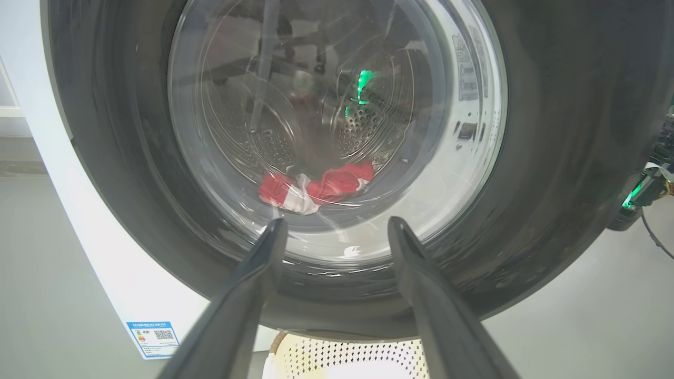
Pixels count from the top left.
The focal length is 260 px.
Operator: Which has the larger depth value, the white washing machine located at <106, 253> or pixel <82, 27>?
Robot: the white washing machine located at <106, 253>
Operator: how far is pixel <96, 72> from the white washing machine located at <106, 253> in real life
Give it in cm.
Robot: 25.1 cm
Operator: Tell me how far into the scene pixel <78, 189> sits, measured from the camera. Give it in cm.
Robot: 28.8 cm
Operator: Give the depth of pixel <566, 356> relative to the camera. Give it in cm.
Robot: 58.9 cm
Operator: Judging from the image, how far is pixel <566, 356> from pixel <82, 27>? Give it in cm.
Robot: 100.0 cm
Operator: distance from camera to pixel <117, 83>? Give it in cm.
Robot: 22.1 cm
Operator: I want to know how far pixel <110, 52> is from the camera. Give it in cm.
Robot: 20.7 cm
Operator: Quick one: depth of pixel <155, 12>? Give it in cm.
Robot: 21.7 cm
